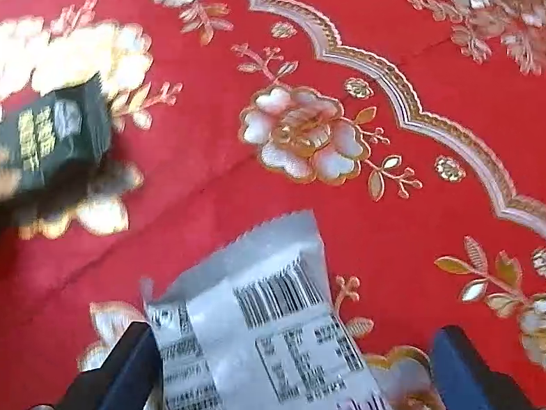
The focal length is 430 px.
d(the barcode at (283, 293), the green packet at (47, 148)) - 103mm
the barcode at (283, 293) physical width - 12mm
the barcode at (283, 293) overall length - 20mm
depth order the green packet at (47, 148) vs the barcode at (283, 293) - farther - The green packet
